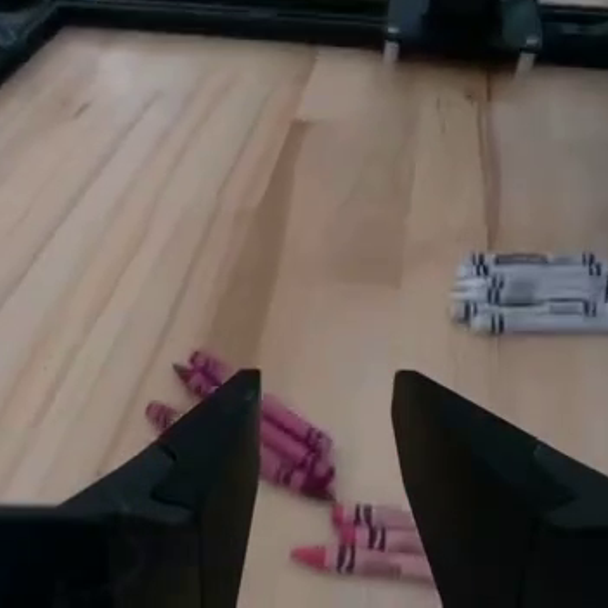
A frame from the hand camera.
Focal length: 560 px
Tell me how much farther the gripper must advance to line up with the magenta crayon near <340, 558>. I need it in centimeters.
About 7.0 centimeters.

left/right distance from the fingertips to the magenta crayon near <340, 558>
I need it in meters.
Right 0.012 meters.

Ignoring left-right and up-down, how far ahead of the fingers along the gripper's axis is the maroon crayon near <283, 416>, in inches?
About 4.8 inches.

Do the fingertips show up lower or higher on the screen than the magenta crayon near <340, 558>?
Higher.

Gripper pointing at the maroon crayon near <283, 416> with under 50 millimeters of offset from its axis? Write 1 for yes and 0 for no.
0

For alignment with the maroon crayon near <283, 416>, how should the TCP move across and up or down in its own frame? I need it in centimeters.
Left 0.9 centimeters / down 7.9 centimeters.

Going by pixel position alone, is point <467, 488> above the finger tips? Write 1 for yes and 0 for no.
0.

